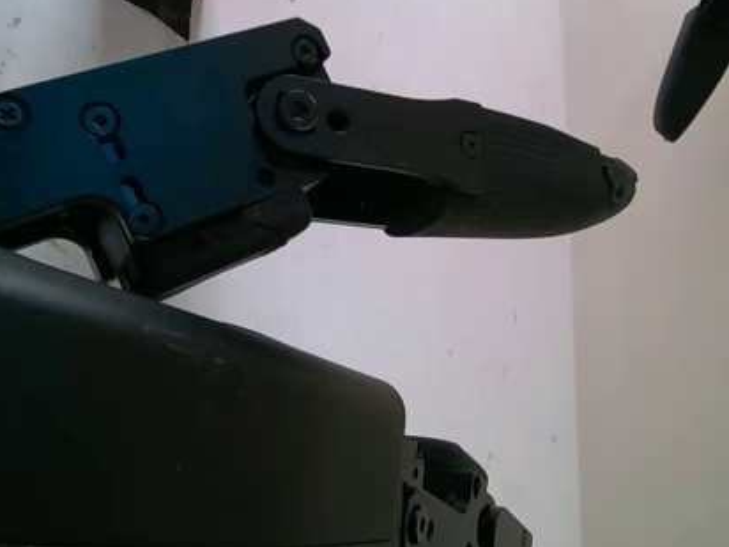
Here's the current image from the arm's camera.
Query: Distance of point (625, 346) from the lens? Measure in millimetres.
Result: Looks like 545 millimetres.
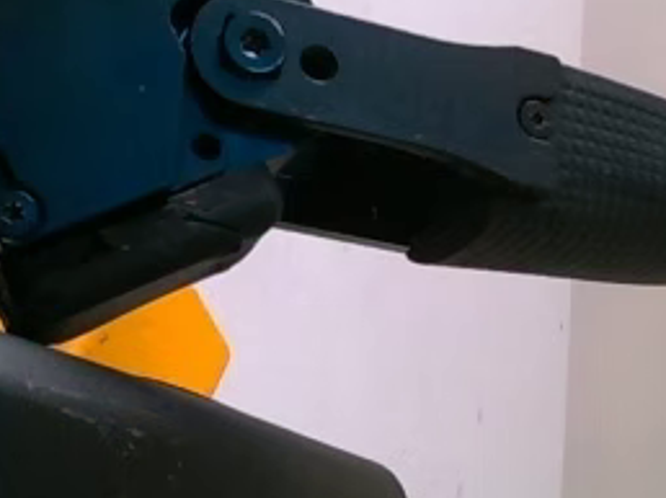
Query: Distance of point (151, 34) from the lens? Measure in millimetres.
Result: Looks like 85 millimetres.
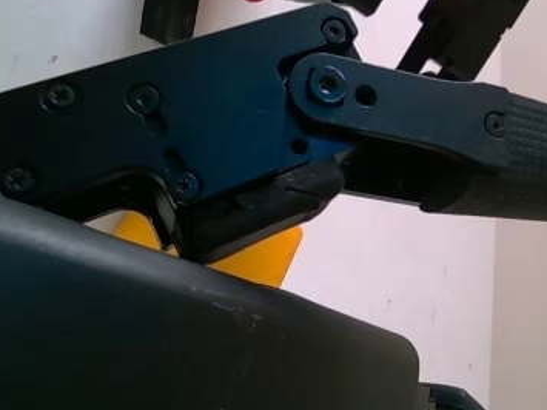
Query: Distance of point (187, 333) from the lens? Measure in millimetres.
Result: Looks like 66 millimetres.
